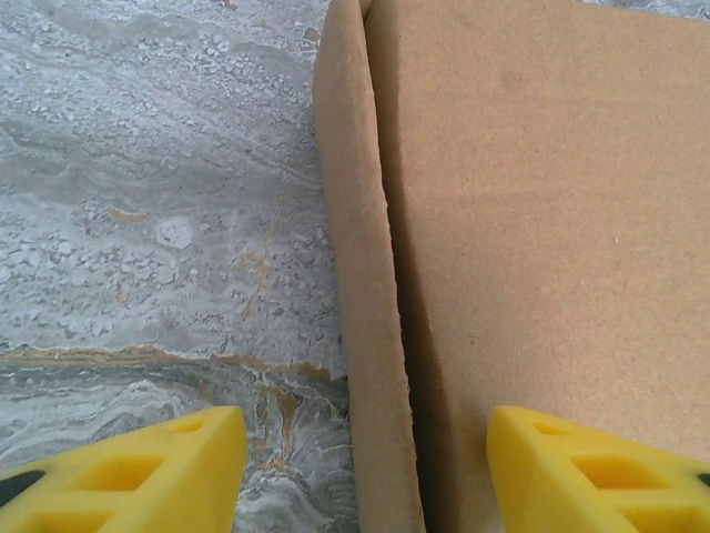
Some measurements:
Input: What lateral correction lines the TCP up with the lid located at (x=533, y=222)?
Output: right by 1.7 in
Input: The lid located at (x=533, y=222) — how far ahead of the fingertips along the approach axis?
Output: 1.6 in
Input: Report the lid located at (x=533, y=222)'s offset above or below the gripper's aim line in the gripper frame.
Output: up by 1.3 in
